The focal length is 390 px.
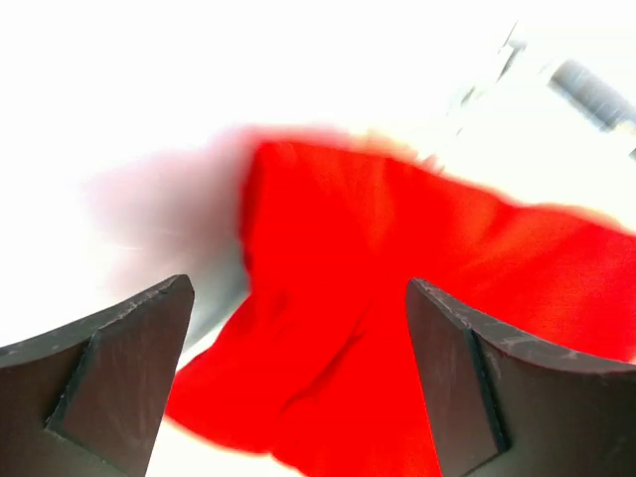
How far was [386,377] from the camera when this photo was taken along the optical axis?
232mm

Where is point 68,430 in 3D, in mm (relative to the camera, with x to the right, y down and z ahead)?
(-48, 37, 77)

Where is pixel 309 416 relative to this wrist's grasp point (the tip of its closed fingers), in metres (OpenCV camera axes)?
(0.005, 0.087, 0.081)

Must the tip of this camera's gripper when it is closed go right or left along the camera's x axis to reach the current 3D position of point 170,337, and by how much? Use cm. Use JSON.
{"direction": "left", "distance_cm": 4.1}

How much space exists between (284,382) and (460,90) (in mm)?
314

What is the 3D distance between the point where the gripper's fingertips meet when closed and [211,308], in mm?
196

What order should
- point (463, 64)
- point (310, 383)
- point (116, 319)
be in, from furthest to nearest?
point (463, 64) > point (310, 383) > point (116, 319)

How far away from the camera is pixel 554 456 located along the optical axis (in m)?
0.063

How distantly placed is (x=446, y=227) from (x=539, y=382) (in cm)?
20.2

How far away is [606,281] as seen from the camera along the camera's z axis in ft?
0.753

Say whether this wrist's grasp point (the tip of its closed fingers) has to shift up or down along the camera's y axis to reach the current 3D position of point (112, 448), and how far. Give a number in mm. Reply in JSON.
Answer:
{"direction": "down", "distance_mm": 33}

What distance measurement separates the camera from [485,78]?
395mm

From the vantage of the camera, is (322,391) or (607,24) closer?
(322,391)

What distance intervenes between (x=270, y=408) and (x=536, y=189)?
0.302 meters

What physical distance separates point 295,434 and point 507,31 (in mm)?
390

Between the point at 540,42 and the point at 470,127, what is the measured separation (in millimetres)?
100

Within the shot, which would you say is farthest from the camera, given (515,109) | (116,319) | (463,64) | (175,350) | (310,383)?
(515,109)

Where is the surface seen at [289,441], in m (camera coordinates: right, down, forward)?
(-0.012, 0.118, 0.229)

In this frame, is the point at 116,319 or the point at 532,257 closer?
the point at 116,319

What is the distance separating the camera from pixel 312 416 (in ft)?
0.755

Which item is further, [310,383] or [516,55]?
[516,55]

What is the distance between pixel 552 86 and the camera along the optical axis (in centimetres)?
37.9

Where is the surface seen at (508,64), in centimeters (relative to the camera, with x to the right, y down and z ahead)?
(20.0, -18.0, 39.1)

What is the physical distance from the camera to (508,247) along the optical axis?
9.67 inches

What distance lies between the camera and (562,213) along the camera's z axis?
252mm

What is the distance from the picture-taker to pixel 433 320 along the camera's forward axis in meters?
0.115

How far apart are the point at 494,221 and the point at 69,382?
252mm
